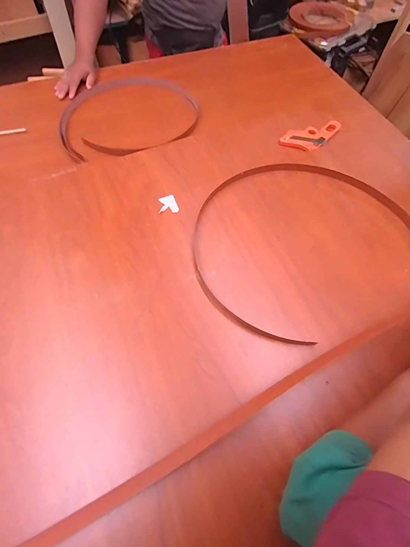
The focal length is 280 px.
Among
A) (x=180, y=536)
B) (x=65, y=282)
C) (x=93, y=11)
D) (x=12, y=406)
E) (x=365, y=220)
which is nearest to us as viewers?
(x=180, y=536)

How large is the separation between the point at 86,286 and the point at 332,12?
1905 mm

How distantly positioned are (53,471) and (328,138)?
0.920 meters

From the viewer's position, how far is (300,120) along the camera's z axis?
84.7 cm

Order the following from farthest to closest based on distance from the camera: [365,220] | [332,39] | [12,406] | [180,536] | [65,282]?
[332,39] > [365,220] > [65,282] > [12,406] > [180,536]

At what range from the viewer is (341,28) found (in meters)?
1.408

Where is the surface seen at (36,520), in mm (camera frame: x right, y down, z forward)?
(-222, 325, 372)

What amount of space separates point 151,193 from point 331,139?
50.7 centimetres

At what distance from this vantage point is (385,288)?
527 mm

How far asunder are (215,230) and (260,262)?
4.52 inches

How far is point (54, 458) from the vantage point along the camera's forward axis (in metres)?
0.410

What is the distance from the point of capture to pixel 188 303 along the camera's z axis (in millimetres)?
523

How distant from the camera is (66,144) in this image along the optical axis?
0.752 meters

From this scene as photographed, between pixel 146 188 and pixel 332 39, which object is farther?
pixel 332 39

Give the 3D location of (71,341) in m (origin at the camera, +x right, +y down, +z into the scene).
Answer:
(-0.231, 0.117, 0.487)

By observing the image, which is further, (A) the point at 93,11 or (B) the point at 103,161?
(A) the point at 93,11

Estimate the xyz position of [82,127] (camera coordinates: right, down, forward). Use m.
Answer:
(-0.347, -0.413, 0.800)

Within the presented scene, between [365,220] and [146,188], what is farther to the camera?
[146,188]

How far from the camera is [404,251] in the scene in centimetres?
57.9

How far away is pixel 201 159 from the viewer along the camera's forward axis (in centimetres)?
74.3

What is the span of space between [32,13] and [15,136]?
4.037ft

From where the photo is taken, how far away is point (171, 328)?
503mm

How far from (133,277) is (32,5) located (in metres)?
1.758
